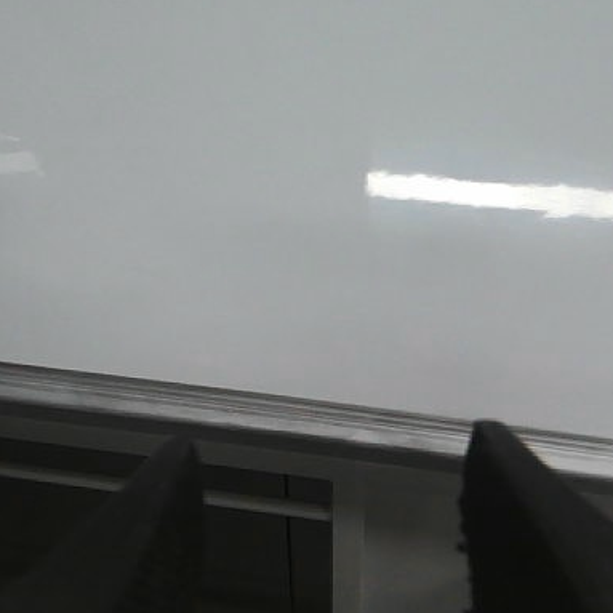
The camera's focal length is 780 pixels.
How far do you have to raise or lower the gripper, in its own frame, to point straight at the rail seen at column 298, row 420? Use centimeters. Down: 12.8 cm.
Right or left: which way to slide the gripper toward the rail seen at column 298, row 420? Left.
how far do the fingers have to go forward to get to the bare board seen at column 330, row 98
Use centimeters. 26.6 cm.
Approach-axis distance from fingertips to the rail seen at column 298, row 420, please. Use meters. 0.230 m.
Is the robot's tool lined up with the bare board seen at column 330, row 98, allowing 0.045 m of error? Yes.
